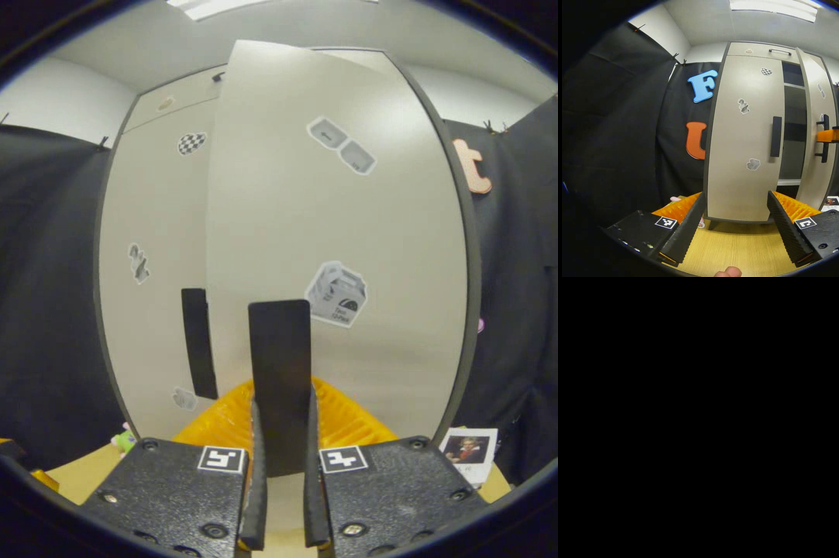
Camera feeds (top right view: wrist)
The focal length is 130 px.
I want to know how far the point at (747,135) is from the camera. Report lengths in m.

0.364 m

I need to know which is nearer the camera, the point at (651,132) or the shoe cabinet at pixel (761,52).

The shoe cabinet at pixel (761,52)

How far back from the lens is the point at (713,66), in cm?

97.2 cm

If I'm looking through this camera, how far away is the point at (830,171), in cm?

23.8 cm

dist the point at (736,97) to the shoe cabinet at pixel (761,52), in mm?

308 mm

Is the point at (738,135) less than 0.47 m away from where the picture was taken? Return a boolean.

True

